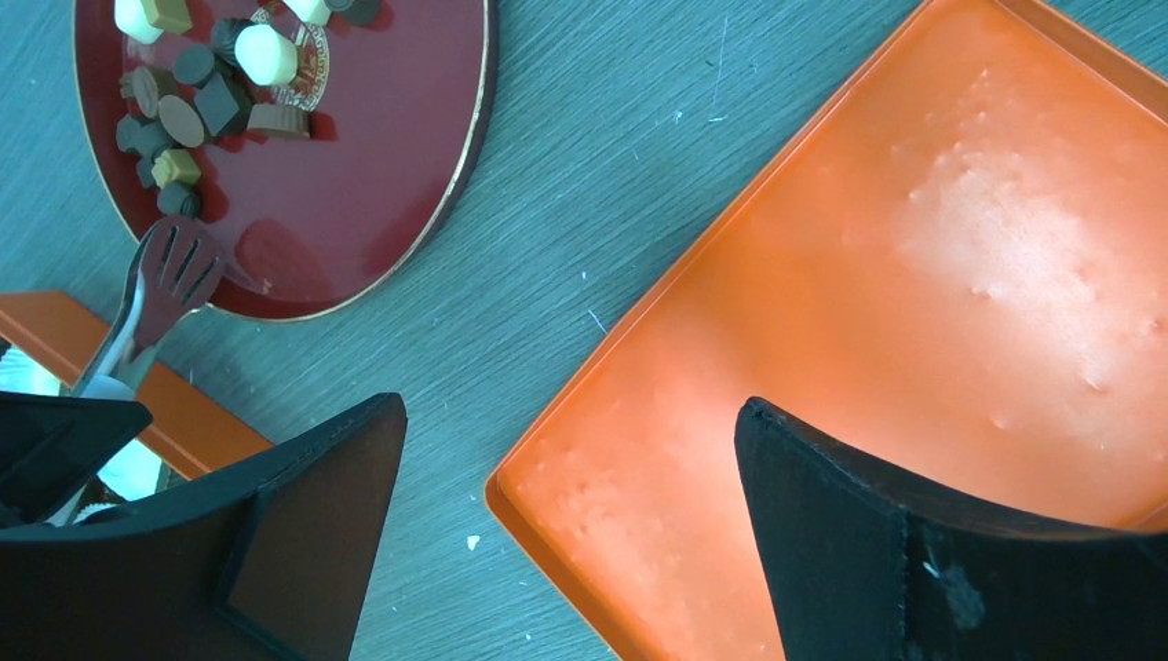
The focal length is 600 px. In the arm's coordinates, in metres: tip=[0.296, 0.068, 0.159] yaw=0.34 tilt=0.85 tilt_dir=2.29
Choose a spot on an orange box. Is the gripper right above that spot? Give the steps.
Orange box: at (918, 289)
Going straight down, the gripper lands at: (688, 346)
Error right in the picture ≈ 0.096 m
Error up in the picture ≈ 0.028 m
Picture right, in the arm's axes = (cos(yaw), sin(yaw)) = (cos(0.34), sin(0.34)) = (0.943, 0.333)
Picture up, in the arm's axes = (-sin(yaw), cos(yaw)) = (-0.333, 0.943)
Move = error right · picture right + error up · picture up = 0.096 · (0.943, 0.333) + 0.028 · (-0.333, 0.943) = (0.081, 0.058) m
Goal = tip + move = (0.296, 0.068) + (0.081, 0.058) = (0.377, 0.126) m
Distance to move = √(0.081² + 0.058²) = 0.100 m
Lined up (within 0.02 m)? 0.100 ≥ 0.02, so no
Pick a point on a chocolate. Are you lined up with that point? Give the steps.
Chocolate: at (221, 99)
Going straight down, the gripper lands at: (688, 346)
Error right in the picture ≈ -0.268 m
Error up in the picture ≈ 0.135 m
Picture right, in the arm's axes = (cos(yaw), sin(yaw)) = (cos(0.34), sin(0.34)) = (0.943, 0.333)
Picture up, in the arm's axes = (-sin(yaw), cos(yaw)) = (-0.333, 0.943)
Move = error right · picture right + error up · picture up = -0.268 · (0.943, 0.333) + 0.135 · (-0.333, 0.943) = (-0.298, 0.038) m
Goal = tip + move = (0.296, 0.068) + (-0.298, 0.038) = (-0.002, 0.106) m
Distance to move = √((-0.298)² + 0.038²) = 0.300 m
Lined up (within 0.02 m)? 0.300 ≥ 0.02, so no
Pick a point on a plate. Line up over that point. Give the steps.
Plate: at (327, 205)
Going straight down, the gripper lands at: (688, 346)
Error right in the picture ≈ -0.212 m
Error up in the picture ≈ 0.074 m
Picture right, in the arm's axes = (cos(yaw), sin(yaw)) = (cos(0.34), sin(0.34)) = (0.943, 0.333)
Picture up, in the arm's axes = (-sin(yaw), cos(yaw)) = (-0.333, 0.943)
Move = error right · picture right + error up · picture up = -0.212 · (0.943, 0.333) + 0.074 · (-0.333, 0.943) = (-0.225, -0.001) m
Goal = tip + move = (0.296, 0.068) + (-0.225, -0.001) = (0.071, 0.067) m
Distance to move = √((-0.225)² + (-0.001)²) = 0.225 m
Lined up already (within 0.02 m)? 0.225 ≥ 0.02, so no
